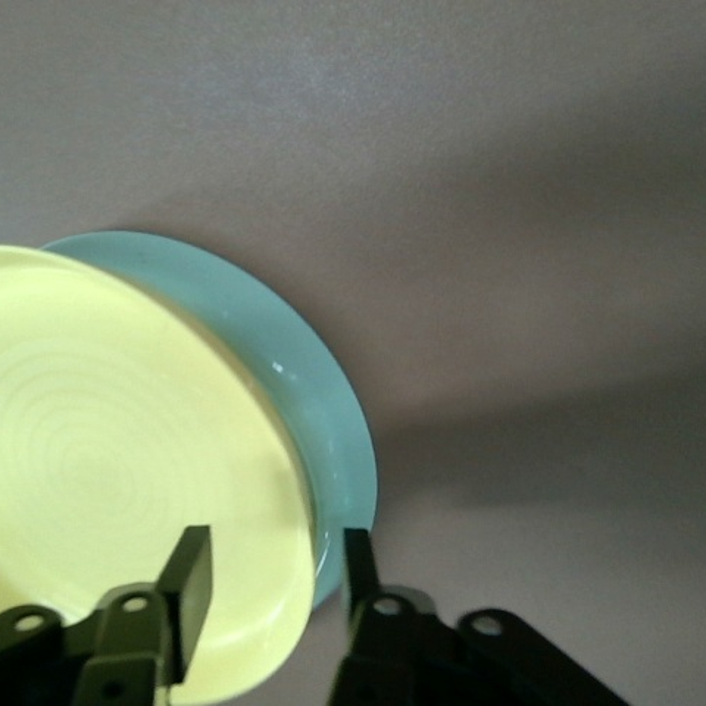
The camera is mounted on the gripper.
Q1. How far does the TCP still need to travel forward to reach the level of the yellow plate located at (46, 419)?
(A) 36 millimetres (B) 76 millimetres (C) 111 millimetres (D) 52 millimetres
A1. (D)

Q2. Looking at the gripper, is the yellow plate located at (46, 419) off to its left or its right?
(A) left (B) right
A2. (A)

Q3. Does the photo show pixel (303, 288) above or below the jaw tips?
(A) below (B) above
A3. (B)

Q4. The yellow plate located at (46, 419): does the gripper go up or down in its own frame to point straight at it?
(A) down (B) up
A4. (B)

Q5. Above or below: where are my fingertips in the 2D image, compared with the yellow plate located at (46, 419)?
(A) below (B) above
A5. (A)

